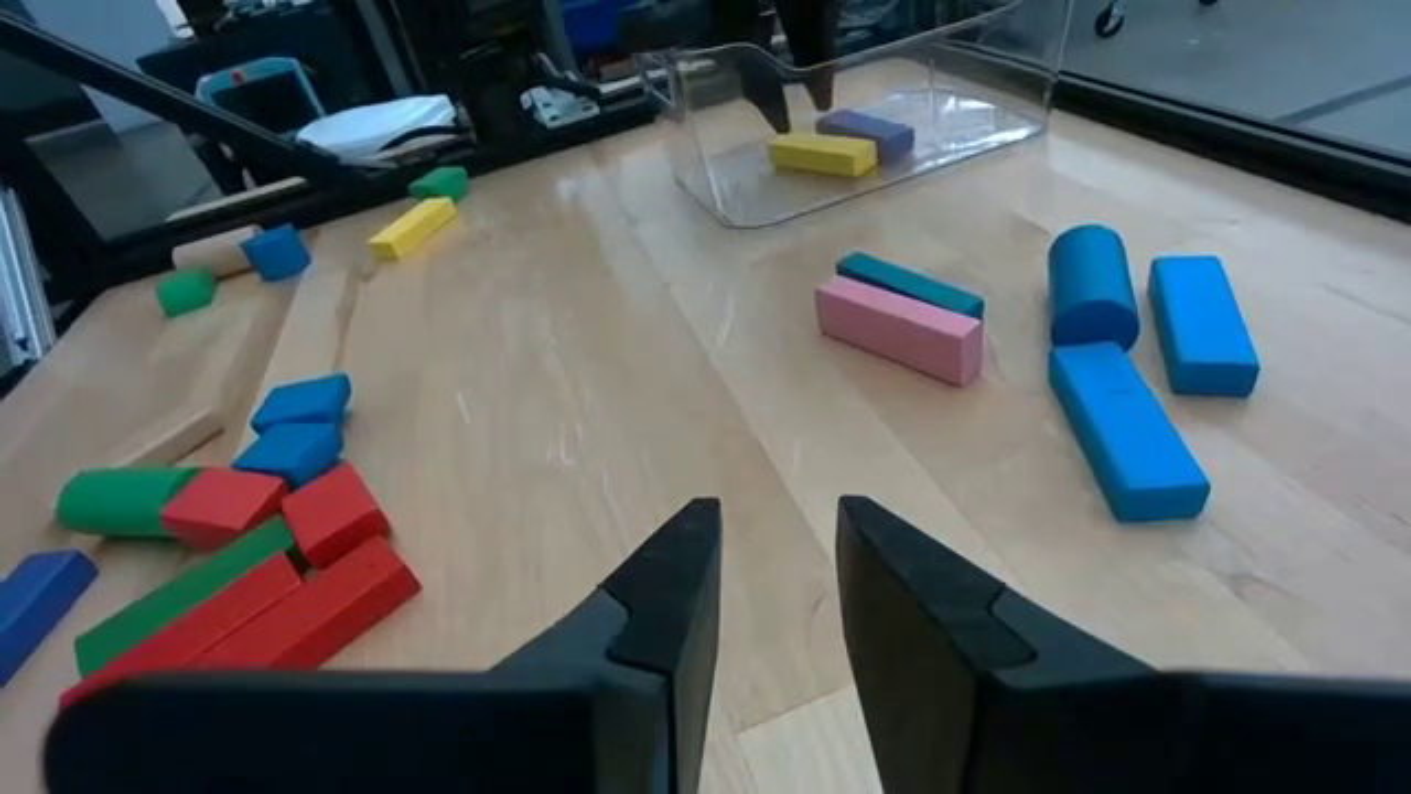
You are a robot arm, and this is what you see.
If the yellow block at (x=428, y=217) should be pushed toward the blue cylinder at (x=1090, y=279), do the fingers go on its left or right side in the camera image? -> Left
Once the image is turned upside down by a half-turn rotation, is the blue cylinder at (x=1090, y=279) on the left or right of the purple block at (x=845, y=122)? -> Left
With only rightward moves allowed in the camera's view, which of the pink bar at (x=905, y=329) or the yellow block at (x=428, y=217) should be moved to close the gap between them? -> The yellow block
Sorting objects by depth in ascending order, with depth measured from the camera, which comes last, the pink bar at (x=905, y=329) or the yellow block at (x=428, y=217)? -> The yellow block
